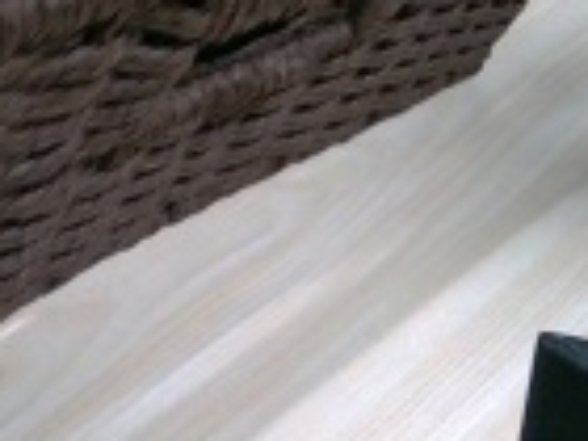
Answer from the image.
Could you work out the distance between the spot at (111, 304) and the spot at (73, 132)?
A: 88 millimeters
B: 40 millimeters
A: 88 millimeters
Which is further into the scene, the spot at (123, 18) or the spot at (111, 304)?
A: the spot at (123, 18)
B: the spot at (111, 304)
B: the spot at (111, 304)
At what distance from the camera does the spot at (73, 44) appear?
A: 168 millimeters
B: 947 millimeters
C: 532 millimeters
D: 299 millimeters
A: 168 millimeters
